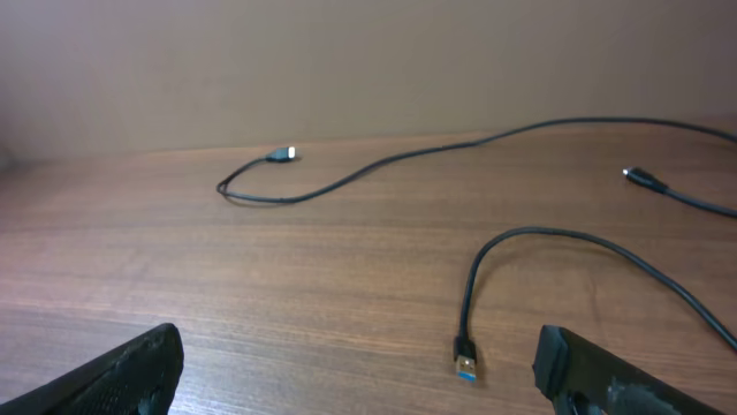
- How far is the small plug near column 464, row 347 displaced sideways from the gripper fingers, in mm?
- To be in line with the small plug near column 464, row 347, the fingertips should slide 69 millimetres to the right.
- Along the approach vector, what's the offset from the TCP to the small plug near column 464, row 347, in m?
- The fingertips would draw level with the small plug near column 464, row 347 after a forward move of 0.124 metres.
